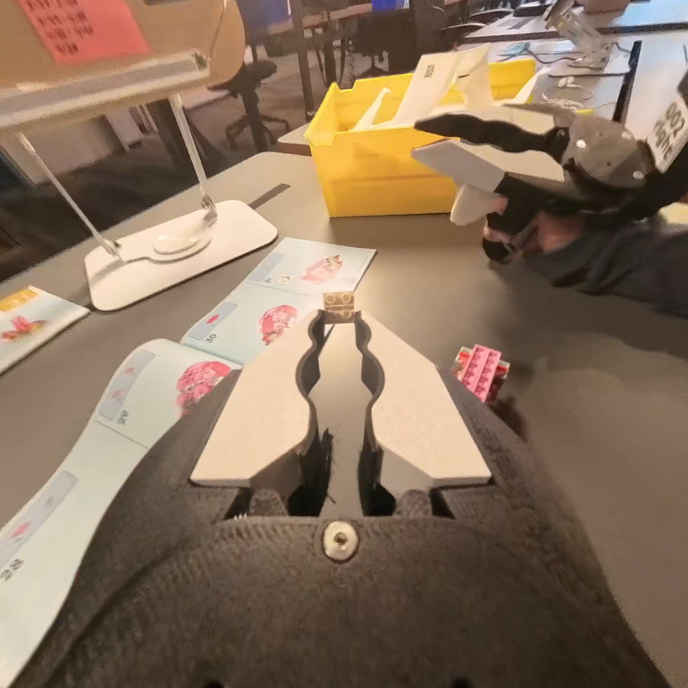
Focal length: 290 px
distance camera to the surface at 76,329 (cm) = 30
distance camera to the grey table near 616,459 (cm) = 17
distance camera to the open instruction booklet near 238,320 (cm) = 28
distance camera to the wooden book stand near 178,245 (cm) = 36
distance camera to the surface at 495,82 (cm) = 41
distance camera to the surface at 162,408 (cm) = 20
